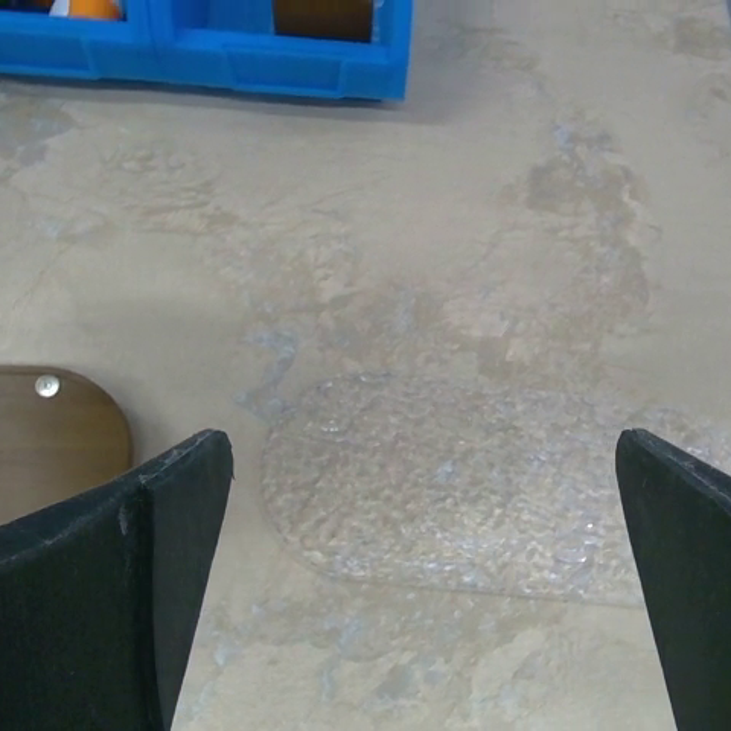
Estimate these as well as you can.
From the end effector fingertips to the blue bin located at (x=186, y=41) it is 13.9 in.
